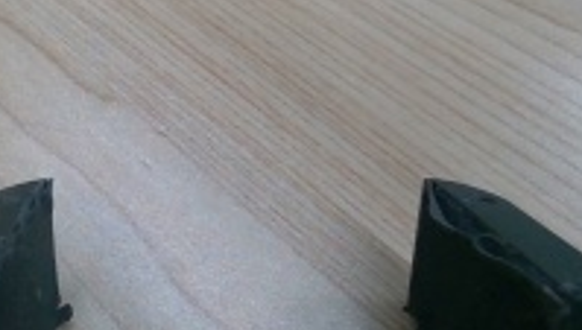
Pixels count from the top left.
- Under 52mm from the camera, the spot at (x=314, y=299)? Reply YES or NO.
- NO
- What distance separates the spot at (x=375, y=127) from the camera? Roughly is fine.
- about 132mm
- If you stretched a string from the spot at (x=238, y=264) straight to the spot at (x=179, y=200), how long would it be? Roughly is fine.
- about 17mm
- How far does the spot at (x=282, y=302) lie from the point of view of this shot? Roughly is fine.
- about 109mm
